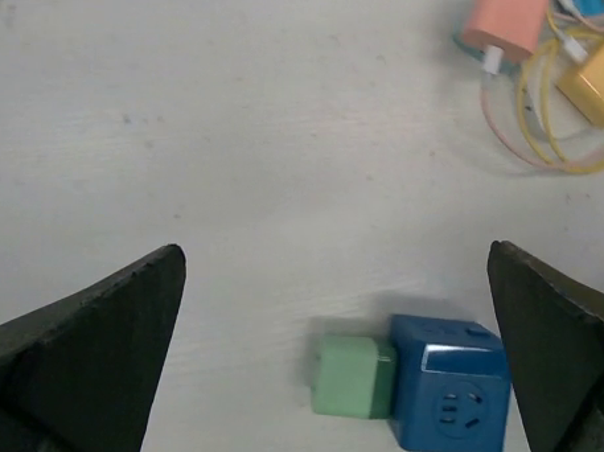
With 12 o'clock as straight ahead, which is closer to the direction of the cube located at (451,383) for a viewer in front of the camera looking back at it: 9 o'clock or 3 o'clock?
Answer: 9 o'clock
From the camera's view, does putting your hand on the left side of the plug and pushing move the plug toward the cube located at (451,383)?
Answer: yes
